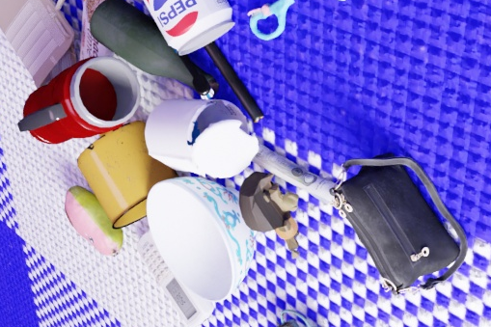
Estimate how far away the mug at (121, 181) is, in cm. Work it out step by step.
Edge pixels: (97, 139), (144, 217)
Physical size ≈ 10.8 cm
Size in the image = sqrt((144 - 97)^2 + (217 - 139)^2) = 91 px
Focal length ≈ 890 px
Depth = focal length * physical size / size in the image = 890 * 10.8 / 91 = 105.6 cm
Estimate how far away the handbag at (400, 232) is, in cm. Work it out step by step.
Edge pixels: (351, 159), (430, 288)
Physical size ≈ 12.7 cm
Size in the image = sqrt((430 - 351)^2 + (288 - 159)^2) = 151 px
Depth = focal length * physical size / size in the image = 890 * 12.7 / 151 = 74.9 cm
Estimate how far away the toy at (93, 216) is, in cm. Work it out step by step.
Edge pixels: (67, 190), (115, 253)
Physical size ≈ 11.1 cm
Size in the image = sqrt((115 - 67)^2 + (253 - 190)^2) = 79 px
Depth = focal length * physical size / size in the image = 890 * 11.1 / 79 = 125.1 cm
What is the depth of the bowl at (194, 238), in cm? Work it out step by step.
Edge pixels: (203, 177), (204, 299)
Physical size ≈ 13.3 cm
Size in the image = sqrt((204 - 203)^2 + (299 - 177)^2) = 122 px
Depth = focal length * physical size / size in the image = 890 * 13.3 / 122 = 97.0 cm
